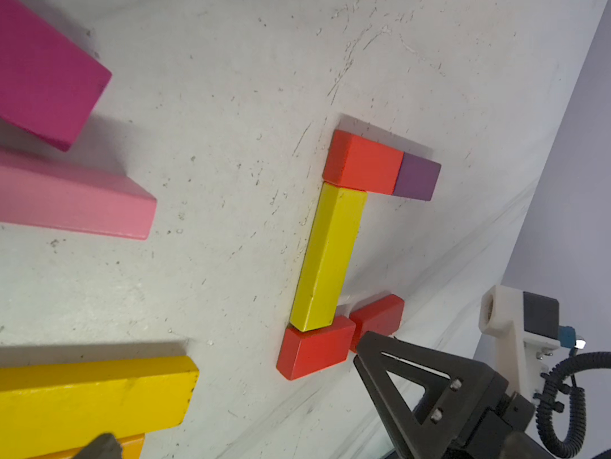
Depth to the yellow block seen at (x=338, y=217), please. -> It's 9.1 in away.
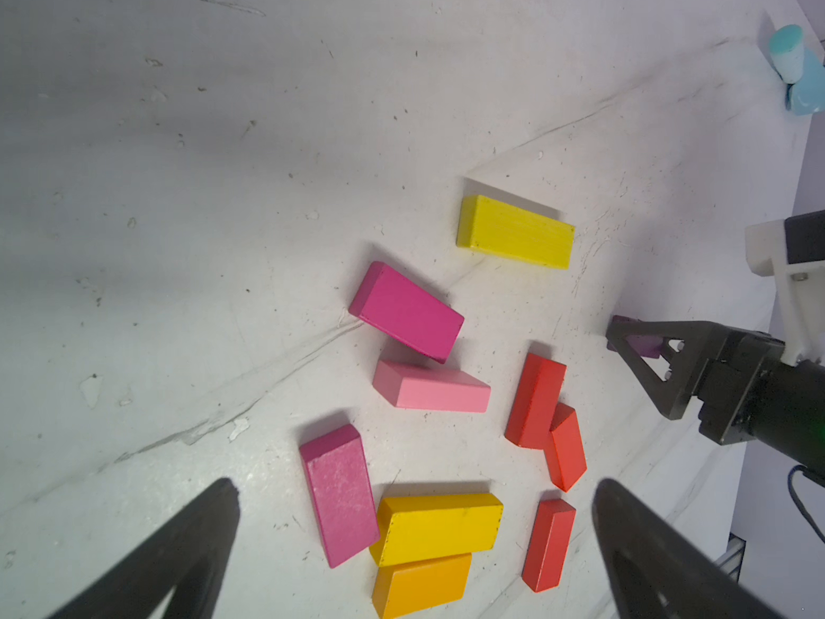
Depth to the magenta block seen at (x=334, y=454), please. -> It's 6.8 in away.
